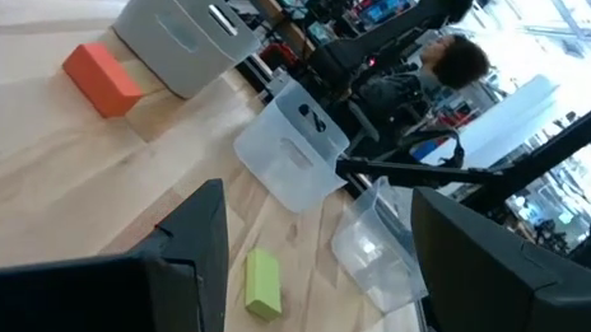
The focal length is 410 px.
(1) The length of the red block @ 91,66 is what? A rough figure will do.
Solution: roughly 3 in
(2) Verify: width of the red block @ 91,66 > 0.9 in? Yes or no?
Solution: yes
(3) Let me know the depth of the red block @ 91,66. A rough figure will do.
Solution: roughly 14 in
